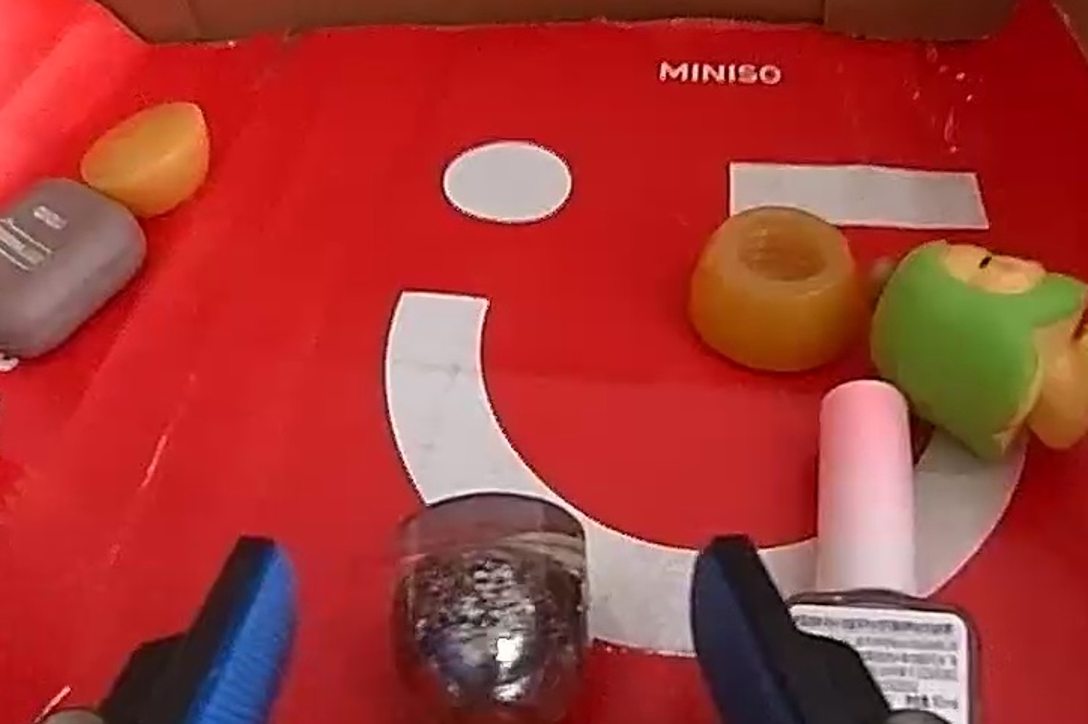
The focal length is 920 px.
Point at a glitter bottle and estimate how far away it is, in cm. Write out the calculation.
Location: (489, 619)
Edge pixels: (404, 690), (579, 690)
Size in pixels = 579 - 404 = 175 px
Actual size ≈ 2.6 cm
Depth = focal length × actual size / size in pixels = 920 × 2.6 / 175 = 13.7 cm
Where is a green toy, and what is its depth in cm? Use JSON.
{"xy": [985, 341], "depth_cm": 14.1}
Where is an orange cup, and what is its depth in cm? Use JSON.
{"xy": [774, 289], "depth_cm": 17.4}
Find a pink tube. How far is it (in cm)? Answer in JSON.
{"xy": [864, 484], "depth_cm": 14.2}
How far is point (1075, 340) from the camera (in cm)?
13.9
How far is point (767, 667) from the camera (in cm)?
9.0
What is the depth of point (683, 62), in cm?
25.9
